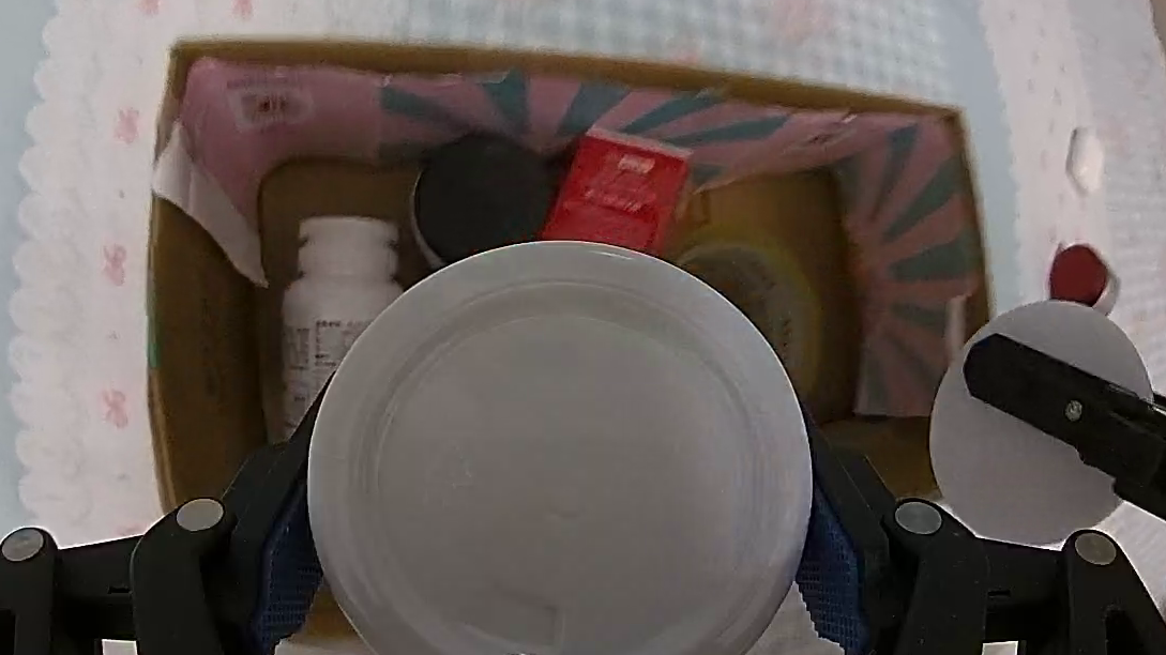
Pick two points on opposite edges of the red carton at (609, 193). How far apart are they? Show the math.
Real size ~ 4.0 cm
Edge pixels: (562, 182), (675, 210)
Apparent size = sqrt((675 - 562)**2 + (210 - 182)**2) = 116 px
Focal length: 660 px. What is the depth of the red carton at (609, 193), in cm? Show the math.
Depth = focal length * real size / apparent size = 660 * 4.0 / 116 = 22.8 cm
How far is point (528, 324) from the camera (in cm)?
9.1
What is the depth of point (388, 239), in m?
0.213
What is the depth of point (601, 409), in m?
0.087
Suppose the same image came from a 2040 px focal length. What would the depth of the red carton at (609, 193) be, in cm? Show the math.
Depth = focal length * real size / apparent size = 2040 * 4.0 / 116 = 70.3 cm
